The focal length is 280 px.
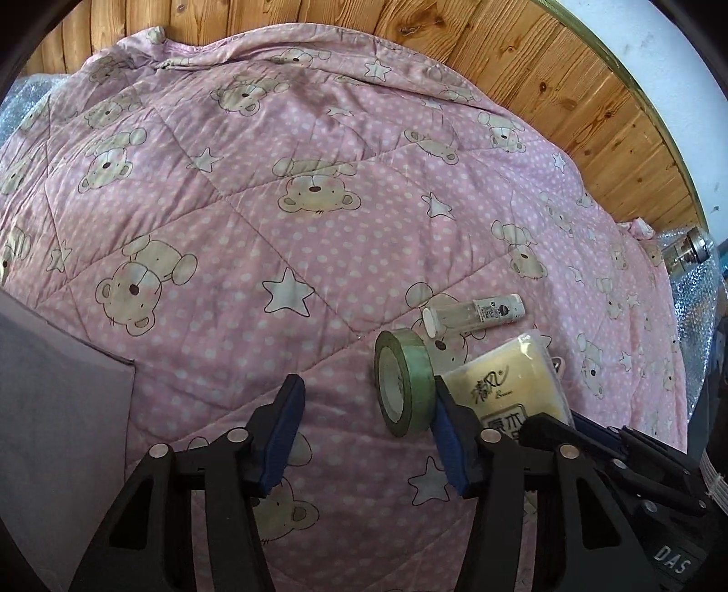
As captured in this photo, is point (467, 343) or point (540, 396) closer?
point (540, 396)

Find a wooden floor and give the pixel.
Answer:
(569, 91)

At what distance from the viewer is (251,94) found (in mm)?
177

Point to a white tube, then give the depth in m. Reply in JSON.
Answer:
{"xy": [473, 314], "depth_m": 0.167}

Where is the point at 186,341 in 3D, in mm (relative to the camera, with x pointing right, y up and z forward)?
(-89, -16, 119)

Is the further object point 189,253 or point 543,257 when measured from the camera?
point 543,257

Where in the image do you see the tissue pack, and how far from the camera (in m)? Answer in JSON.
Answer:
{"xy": [510, 383], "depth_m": 0.108}

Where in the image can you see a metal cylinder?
(692,251)

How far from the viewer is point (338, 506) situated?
110mm

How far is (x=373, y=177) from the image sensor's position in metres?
0.193

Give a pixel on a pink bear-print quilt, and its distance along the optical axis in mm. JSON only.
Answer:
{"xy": [255, 237], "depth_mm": 150}

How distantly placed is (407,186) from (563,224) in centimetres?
21.6

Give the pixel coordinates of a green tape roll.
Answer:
(403, 383)

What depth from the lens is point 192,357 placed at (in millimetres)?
117

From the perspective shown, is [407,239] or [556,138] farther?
[556,138]

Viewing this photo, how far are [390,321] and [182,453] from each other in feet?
0.397

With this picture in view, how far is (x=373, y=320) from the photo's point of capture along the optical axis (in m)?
0.152

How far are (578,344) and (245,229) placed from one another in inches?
10.94

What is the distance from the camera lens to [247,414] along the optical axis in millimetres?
116

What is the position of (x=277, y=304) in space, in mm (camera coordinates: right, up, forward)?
(-45, 2, 140)

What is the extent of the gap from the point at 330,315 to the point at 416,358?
0.058 m

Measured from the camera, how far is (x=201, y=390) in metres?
0.113

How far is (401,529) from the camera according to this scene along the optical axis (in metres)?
0.112
